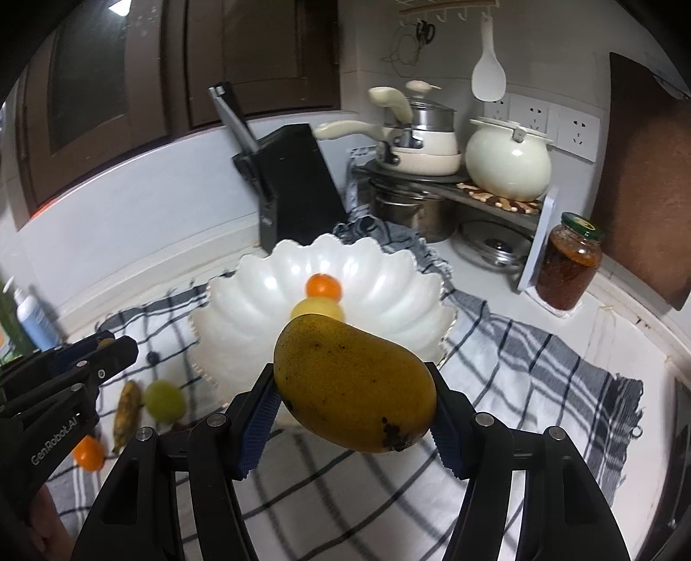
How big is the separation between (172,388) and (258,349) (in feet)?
0.375

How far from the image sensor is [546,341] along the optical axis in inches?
10.78

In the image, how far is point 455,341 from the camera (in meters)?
0.307

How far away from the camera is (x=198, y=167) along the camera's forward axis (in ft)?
1.256

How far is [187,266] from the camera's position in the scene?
45.1cm

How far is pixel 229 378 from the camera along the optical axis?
0.230m

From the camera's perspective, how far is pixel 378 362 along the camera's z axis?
9.2 cm

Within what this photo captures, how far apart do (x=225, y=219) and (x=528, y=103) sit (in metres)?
0.650

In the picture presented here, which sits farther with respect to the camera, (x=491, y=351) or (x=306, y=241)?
(x=306, y=241)

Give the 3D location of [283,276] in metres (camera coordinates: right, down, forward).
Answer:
(-0.094, -0.029, 0.373)

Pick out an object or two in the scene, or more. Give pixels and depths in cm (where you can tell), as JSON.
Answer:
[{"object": "checked cloth", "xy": [540, 367], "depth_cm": 26.2}, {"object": "brown-spotted banana", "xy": [128, 410]}, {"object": "smooth green fruit", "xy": [163, 399], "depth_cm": 20.9}, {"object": "mango", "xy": [354, 384], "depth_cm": 8.6}]

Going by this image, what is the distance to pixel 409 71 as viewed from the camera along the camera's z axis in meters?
0.430

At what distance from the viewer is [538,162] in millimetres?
299

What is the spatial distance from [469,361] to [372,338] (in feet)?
0.756

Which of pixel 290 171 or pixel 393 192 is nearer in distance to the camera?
pixel 290 171

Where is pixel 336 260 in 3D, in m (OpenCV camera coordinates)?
(-0.019, -0.052, 0.382)

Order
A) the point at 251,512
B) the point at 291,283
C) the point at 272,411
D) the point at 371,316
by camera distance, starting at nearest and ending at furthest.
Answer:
the point at 272,411
the point at 251,512
the point at 371,316
the point at 291,283

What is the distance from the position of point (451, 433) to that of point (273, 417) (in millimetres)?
69
